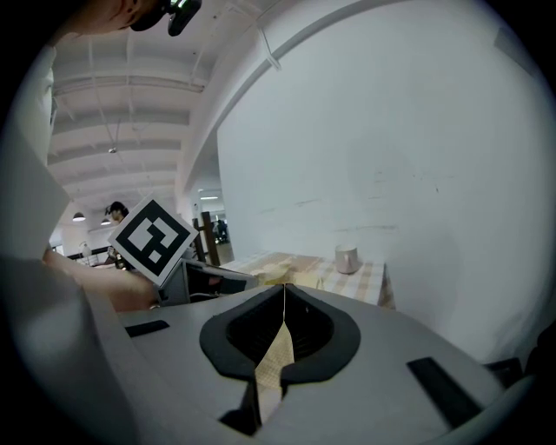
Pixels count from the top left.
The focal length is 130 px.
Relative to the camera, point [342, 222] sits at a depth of 0.54 m.
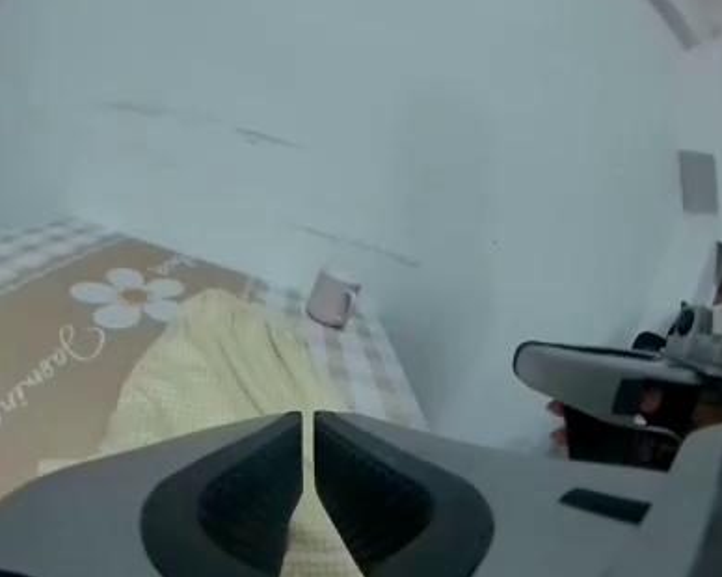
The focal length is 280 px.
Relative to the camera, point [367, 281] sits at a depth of 0.63 m.
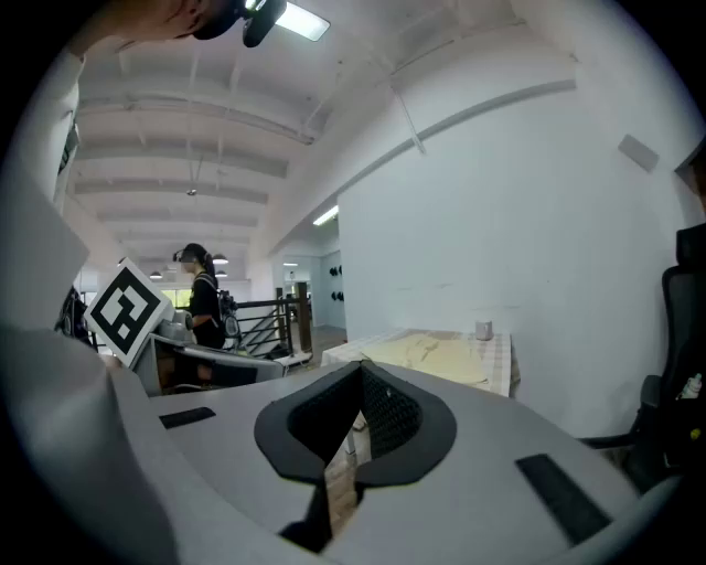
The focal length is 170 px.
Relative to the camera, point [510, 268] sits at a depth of 0.67 m.
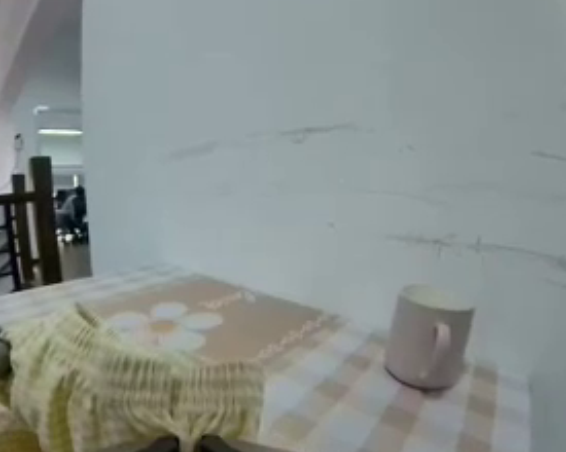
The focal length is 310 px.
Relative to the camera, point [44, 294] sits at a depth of 0.48 m.
